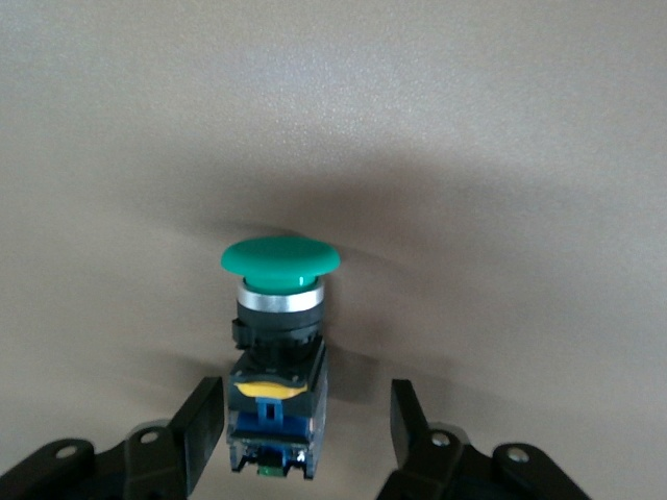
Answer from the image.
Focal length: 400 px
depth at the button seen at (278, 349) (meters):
0.127
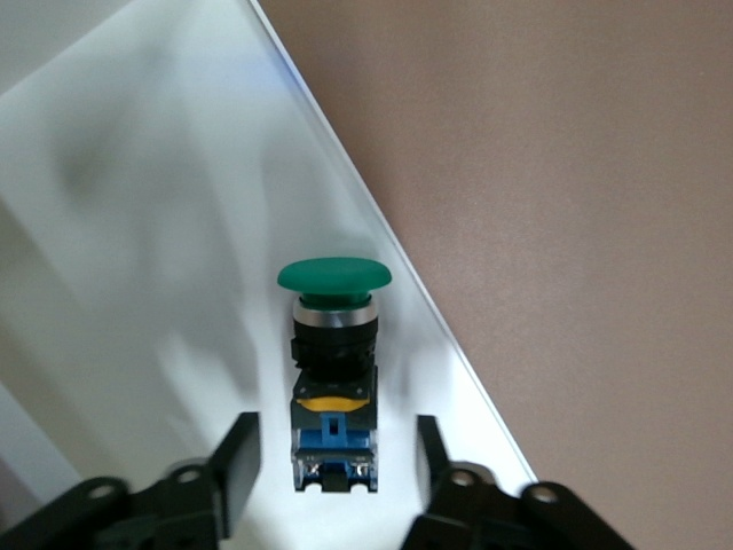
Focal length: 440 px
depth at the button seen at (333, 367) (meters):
0.164
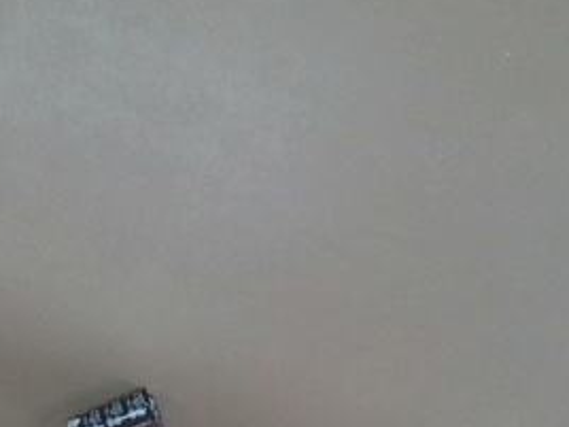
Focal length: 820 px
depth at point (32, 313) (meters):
0.554
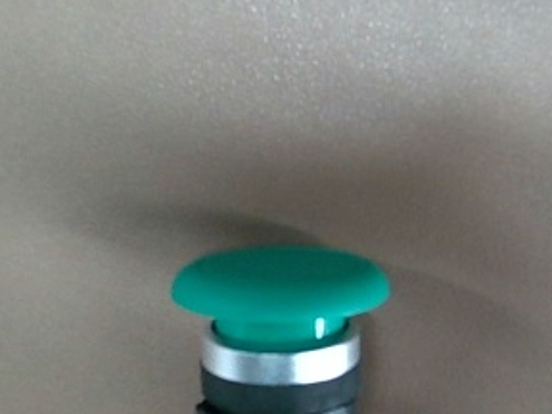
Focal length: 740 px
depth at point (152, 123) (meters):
0.155
